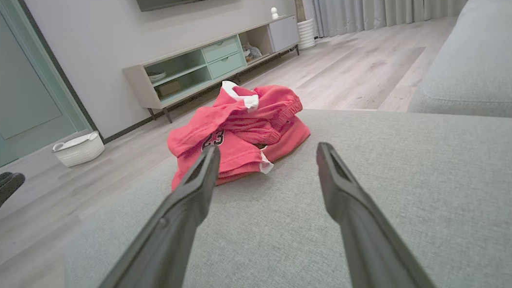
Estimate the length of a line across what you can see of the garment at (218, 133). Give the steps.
Real size ≈ 18.8 cm
Edge pixels: (168, 145), (294, 115)
Size in the image = √((294 - 168)² + (145 - 115)²) = 130 px
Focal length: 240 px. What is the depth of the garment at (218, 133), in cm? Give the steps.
Distance from the camera = focal length × real size / size in the image = 240 × 18.8 / 130 = 34.7 cm
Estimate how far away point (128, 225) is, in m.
0.34
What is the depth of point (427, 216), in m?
0.20
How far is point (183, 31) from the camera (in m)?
2.31
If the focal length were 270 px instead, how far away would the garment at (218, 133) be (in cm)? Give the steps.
Distance from the camera = focal length × real size / size in the image = 270 × 18.8 / 130 = 39.0 cm
